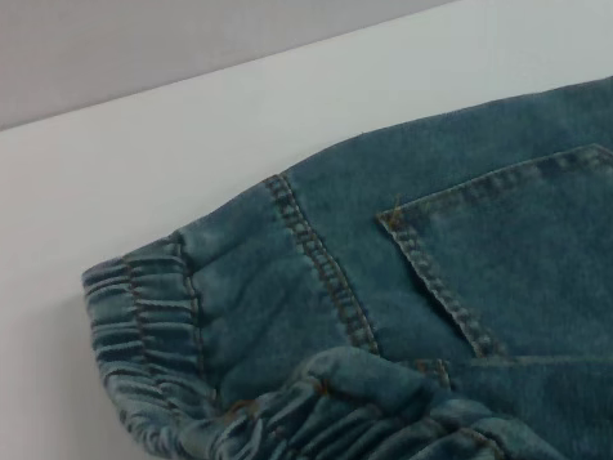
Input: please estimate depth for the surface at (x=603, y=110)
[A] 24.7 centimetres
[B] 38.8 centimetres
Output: [B] 38.8 centimetres
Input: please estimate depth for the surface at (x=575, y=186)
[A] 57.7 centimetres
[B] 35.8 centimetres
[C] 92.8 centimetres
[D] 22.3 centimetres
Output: [B] 35.8 centimetres
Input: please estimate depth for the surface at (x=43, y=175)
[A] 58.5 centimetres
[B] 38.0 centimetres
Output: [B] 38.0 centimetres
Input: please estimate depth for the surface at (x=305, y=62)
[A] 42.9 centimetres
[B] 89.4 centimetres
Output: [A] 42.9 centimetres
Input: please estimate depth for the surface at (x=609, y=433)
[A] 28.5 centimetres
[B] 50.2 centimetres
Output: [A] 28.5 centimetres
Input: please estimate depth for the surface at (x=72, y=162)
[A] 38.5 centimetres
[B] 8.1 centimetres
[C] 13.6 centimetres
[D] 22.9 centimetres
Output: [A] 38.5 centimetres
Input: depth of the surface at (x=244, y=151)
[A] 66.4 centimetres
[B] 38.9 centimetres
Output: [B] 38.9 centimetres
